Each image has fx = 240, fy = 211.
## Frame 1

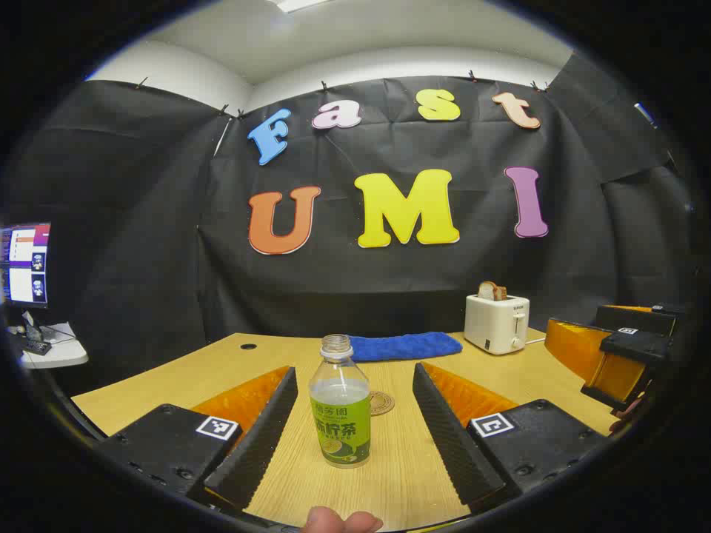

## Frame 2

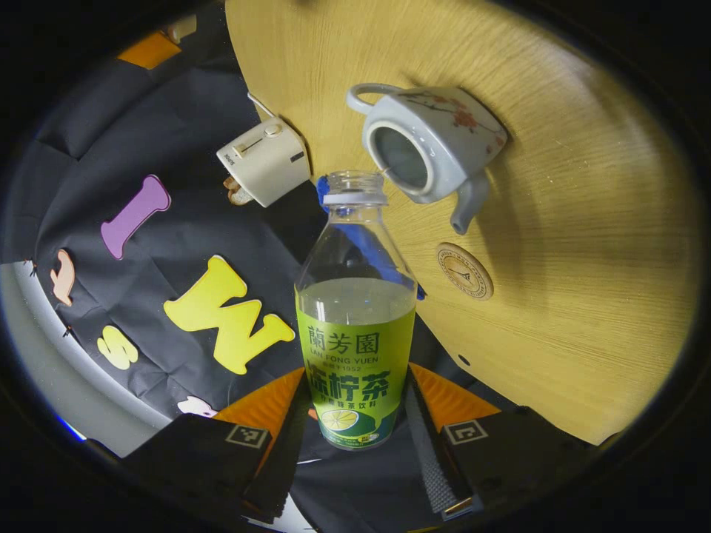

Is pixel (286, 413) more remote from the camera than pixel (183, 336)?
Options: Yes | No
No
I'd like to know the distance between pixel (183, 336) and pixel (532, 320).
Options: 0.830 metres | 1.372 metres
0.830 metres
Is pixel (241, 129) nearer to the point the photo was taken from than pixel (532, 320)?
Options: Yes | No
No
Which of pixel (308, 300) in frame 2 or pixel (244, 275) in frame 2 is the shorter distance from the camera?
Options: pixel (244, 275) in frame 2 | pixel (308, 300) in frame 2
pixel (308, 300) in frame 2
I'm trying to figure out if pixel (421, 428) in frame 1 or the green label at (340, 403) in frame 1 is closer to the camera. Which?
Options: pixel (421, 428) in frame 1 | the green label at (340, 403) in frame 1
the green label at (340, 403) in frame 1
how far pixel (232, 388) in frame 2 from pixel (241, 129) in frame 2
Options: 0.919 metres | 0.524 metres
0.919 metres
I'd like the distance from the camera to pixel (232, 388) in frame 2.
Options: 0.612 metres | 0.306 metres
0.612 metres
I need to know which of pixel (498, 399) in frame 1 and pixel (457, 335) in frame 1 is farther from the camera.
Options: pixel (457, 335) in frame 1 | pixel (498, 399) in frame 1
pixel (457, 335) in frame 1
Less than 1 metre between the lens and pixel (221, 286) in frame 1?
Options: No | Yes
Yes
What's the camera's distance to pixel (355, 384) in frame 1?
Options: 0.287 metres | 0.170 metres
0.170 metres
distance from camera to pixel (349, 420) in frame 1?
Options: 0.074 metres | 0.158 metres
0.158 metres
